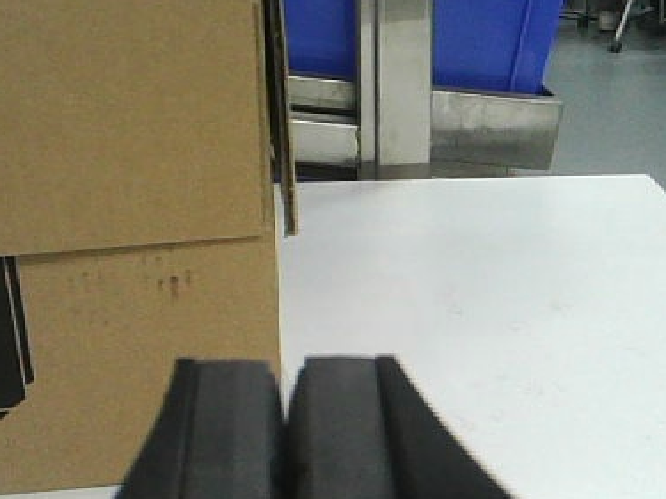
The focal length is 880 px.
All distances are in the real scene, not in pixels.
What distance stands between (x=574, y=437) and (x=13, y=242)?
0.937 feet

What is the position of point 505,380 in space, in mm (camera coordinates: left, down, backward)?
(-94, 71, -503)

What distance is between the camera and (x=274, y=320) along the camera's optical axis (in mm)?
390

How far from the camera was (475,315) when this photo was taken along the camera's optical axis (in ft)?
1.86

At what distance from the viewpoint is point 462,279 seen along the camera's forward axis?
61.0cm

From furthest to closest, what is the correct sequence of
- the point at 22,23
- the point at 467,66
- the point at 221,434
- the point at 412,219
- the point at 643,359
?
1. the point at 467,66
2. the point at 412,219
3. the point at 643,359
4. the point at 22,23
5. the point at 221,434

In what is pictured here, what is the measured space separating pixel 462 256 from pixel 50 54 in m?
0.38

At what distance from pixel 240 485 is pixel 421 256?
0.56m

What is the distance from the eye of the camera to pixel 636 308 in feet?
1.89

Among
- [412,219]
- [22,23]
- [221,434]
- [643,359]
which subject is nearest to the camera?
[221,434]

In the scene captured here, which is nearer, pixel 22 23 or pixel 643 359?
pixel 22 23

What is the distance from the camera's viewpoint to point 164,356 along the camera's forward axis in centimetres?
38.7

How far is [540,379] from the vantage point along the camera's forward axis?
50.5cm

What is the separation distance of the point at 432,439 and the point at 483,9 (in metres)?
0.79

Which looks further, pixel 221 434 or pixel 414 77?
pixel 414 77

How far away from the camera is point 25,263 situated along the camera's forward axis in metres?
0.36

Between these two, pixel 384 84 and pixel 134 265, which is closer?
pixel 134 265

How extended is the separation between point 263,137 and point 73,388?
13.9 cm

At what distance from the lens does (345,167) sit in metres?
0.82

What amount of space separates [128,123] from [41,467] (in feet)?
0.55

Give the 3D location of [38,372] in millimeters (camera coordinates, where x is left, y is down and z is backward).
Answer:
(127, 53, -381)

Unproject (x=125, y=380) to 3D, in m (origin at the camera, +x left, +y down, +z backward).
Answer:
(0.091, 0.057, -0.389)

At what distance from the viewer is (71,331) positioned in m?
0.38
